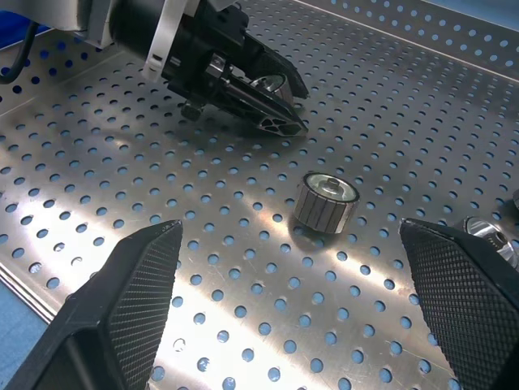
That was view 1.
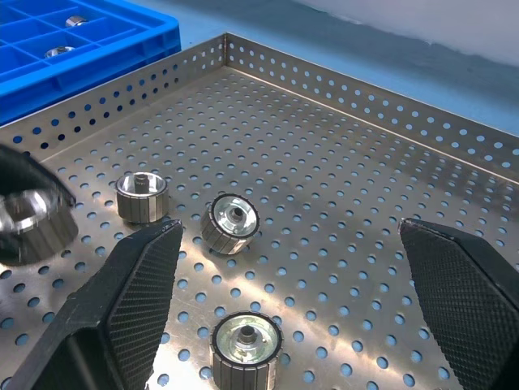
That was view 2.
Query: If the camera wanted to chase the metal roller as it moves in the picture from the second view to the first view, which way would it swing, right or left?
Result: Right
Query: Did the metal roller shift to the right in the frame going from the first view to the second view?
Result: No
